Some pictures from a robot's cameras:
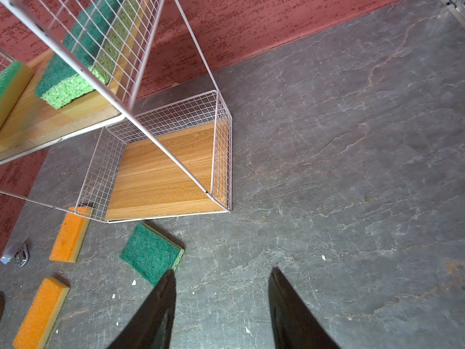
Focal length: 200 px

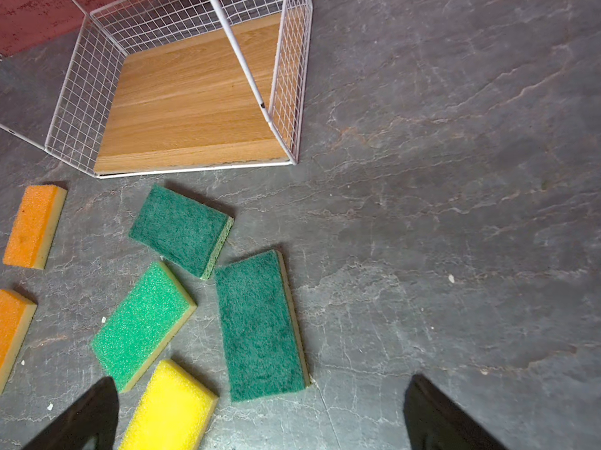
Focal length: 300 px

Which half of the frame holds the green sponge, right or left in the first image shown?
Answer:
Left
